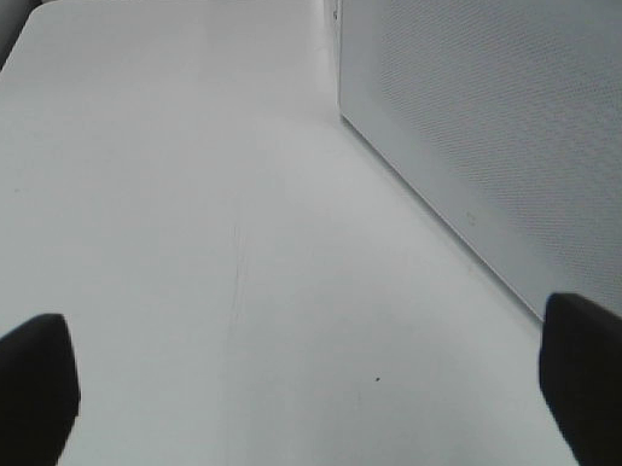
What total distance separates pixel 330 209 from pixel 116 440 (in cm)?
22.4

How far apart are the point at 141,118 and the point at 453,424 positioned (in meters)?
0.378

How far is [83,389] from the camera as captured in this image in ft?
1.277

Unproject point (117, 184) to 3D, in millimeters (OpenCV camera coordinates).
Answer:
(-163, -41, 502)

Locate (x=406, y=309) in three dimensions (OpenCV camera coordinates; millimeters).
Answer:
(67, 53, 420)

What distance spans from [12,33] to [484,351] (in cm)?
61.5

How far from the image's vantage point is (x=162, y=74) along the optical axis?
59.5 cm

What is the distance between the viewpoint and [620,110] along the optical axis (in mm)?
281

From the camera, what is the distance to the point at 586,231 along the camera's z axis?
0.334 meters

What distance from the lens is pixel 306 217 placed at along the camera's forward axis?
474 millimetres

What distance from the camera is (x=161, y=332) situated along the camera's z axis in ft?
1.357

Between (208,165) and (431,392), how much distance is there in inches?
10.36

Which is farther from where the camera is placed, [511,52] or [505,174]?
[505,174]

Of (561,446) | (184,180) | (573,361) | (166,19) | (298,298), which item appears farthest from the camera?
(166,19)

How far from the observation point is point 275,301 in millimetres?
427

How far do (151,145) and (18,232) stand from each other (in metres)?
0.130

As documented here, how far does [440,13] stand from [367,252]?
0.584ft

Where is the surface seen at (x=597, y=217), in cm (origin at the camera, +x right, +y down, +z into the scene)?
(15.4, -0.8, 32.2)

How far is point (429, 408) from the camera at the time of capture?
0.376 m

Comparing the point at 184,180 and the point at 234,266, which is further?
the point at 184,180

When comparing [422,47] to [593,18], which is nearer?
[593,18]

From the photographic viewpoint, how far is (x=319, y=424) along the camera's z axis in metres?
0.371

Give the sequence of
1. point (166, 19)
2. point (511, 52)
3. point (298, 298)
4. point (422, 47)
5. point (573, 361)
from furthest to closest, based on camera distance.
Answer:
point (166, 19) → point (298, 298) → point (422, 47) → point (511, 52) → point (573, 361)
